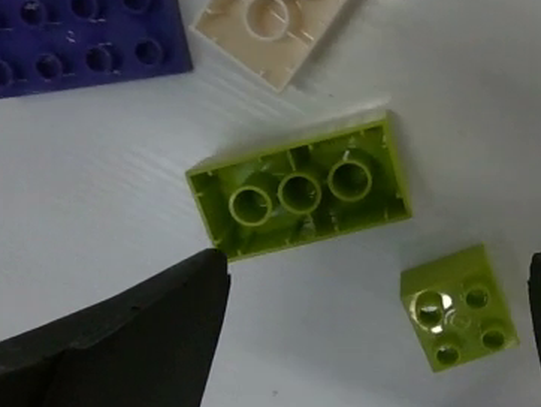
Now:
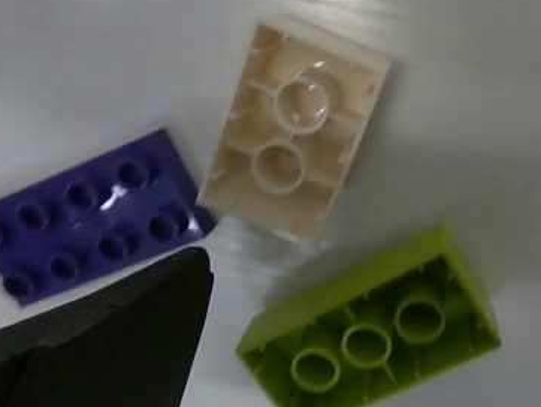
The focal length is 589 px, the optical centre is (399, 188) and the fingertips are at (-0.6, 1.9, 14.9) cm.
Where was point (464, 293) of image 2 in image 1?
[391, 166]
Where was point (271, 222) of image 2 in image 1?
[247, 62]
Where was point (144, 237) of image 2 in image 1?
[130, 57]
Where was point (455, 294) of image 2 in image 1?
[384, 165]
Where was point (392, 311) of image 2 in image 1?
[328, 169]
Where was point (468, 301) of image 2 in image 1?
[393, 178]
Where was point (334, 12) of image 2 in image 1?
out of view
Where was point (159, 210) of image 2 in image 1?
[148, 35]
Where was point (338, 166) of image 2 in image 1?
[314, 32]
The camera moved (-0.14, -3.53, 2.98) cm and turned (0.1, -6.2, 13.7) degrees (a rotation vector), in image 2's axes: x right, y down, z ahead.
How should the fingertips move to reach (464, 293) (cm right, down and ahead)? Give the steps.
Same point in image 1: (391, 166)
Lens distortion: small
With the camera's turn undone = (391, 166) rotated by (-0.1, 6.2, -13.7) degrees = (449, 162)
Parallax in y = 162 - 293 = -131 px
Pixels from centre = 162 - 188 = -26 px
Depth = (focal length · move down - pixels from centre · move ahead) / parallax = (589 · (-3.53) - (-26) · 2.98) / (-131) = (-2079.17 - (-77.48)) / (-131) = -2001.69 / (-131) = 15.3 cm
Right of the camera = (x - centre x) · depth / focal length = (464 - 399) · 15.3 / 589 = 1.7 cm
Down from the camera = (y - centre y) · depth / focal length = (293 - 188) · 15.3 / 589 = 2.7 cm
From the fingertips = (right, down, depth) - fingertips = (1.7, 2.7, 15.3) - (-0.6, 1.9, 14.9) = (2.3, 0.8, 0.4) cm
Between the fingers? maybe
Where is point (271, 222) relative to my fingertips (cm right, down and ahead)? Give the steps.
Same point in image 1: (247, 62)
Lens distortion: small
With the camera's turn undone = (247, 62) rotated by (-0.1, 6.2, -13.7) degrees = (288, 97)
Parallax in y = 97 - 222 = -125 px
Pixels from centre = 97 - 188 = -91 px
Depth = (focal length · move down - pixels from centre · move ahead) / parallax = (589 · (-3.53) - (-91) · 2.98) / (-125) = (-2079.17 - (-271.18)) / (-125) = -1807.99 / (-125) = 14.5 cm
Right of the camera = (x - centre x) · depth / focal length = (271 - 399) · 14.5 / 589 = -3.2 cm
Down from the camera = (y - centre y) · depth / focal length = (222 - 188) · 14.5 / 589 = 0.8 cm
From the fingertips = (right, down, depth) - fingertips = (-3.2, 0.8, 14.5) - (-0.6, 1.9, 14.9) = (-2.6, -1.1, -0.4) cm
Between the fingers? maybe
